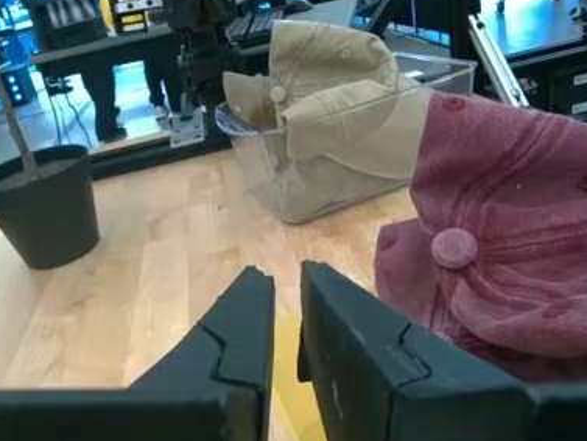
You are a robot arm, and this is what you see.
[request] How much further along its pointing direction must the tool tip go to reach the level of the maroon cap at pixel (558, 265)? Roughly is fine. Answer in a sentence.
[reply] Measured along the approach axis, the fingertips are short of the maroon cap at pixel (558, 265) by 8 centimetres.
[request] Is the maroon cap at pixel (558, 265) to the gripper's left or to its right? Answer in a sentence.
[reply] Measured against the claw, the maroon cap at pixel (558, 265) lies right.
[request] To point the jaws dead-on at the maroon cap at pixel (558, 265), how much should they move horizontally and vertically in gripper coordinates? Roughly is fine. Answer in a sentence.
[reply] Aligning the claw with the maroon cap at pixel (558, 265) in the gripper's own frame takes 12 centimetres to the right and 4 centimetres down.
